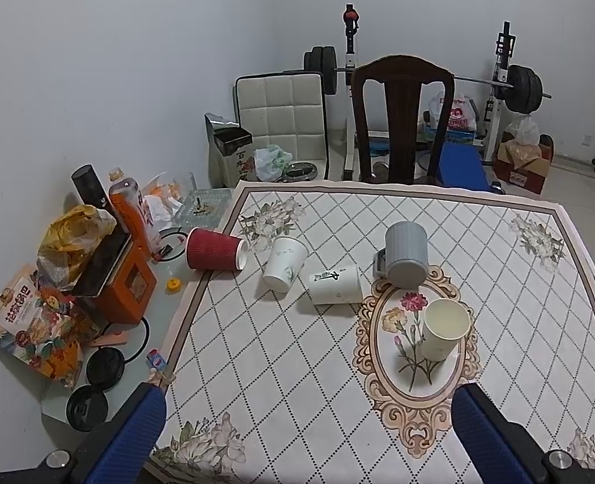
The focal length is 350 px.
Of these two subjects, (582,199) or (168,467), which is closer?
(168,467)

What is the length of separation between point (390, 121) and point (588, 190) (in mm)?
2058

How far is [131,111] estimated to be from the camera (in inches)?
32.76

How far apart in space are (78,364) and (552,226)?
1.140 meters

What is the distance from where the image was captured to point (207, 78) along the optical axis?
124.1 cm

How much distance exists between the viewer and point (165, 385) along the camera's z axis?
0.529 meters

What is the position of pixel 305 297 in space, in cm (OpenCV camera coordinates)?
(1.6, 10.3, 64.3)

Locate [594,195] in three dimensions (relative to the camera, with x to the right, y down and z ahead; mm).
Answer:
(2346, -465, 2012)

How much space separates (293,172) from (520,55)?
1919mm

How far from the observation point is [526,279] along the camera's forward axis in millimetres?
614

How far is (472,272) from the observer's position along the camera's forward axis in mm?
642

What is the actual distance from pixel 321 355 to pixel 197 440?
0.245 m

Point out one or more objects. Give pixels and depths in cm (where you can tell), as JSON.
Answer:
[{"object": "white printed cup", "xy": [334, 285], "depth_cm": 58.6}, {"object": "dark wooden chair", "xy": [402, 119], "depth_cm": 133.8}, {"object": "orange box", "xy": [127, 285], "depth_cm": 61.0}, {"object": "patterned tablecloth", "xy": [507, 406]}, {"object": "red ribbed cup", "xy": [214, 250], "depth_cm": 67.3}, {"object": "grey mug", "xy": [404, 254], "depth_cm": 59.2}]

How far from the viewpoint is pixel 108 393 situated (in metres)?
0.525

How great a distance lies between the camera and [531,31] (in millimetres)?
1679

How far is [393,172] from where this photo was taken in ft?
4.828

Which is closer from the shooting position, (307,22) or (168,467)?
(168,467)
